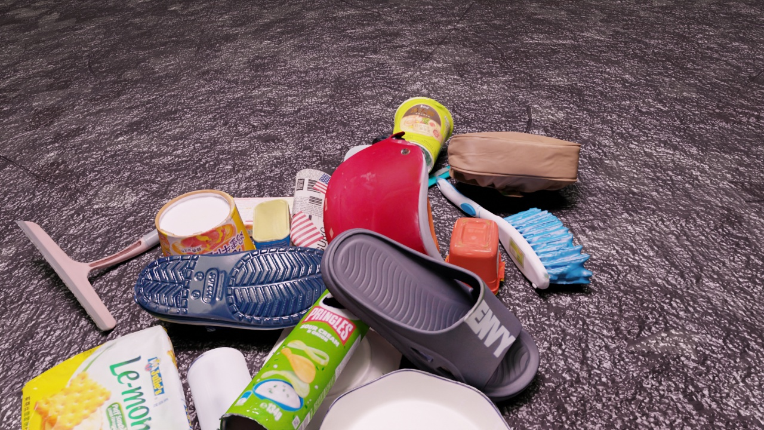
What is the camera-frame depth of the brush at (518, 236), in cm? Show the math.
Opposite edges: (439, 178), (547, 287)
Real span parallel to the image plane ≈ 23.2 cm
Apparent span = √((547 - 439)² + (287 - 178)²) = 153 px
Focal length ≈ 550 px
Distance from the camera = focal length · real span / apparent span = 550 · 23.2 / 153 = 83.4 cm
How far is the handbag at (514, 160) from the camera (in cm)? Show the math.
Opposite edges: (447, 156), (577, 171)
Real span parallel to the image plane ≈ 20.9 cm
Apparent span = √((577 - 447)² + (171 - 156)²) = 131 px
Distance from the camera = focal length · real span / apparent span = 550 · 20.9 / 131 = 87.7 cm
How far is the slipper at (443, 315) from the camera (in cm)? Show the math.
Opposite edges: (340, 233), (526, 386)
Real span parallel to the image plane ≈ 25.2 cm
Apparent span = √((526 - 340)² + (386 - 233)²) = 241 px
Distance from the camera = focal length · real span / apparent span = 550 · 25.2 / 241 = 57.5 cm
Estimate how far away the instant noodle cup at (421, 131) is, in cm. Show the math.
Opposite edges: (400, 104), (441, 149)
Real span parallel to the image plane ≈ 10.8 cm
Apparent span = √((441 - 400)² + (149 - 104)²) = 61 px
Distance from the camera = focal length · real span / apparent span = 550 · 10.8 / 61 = 97.4 cm
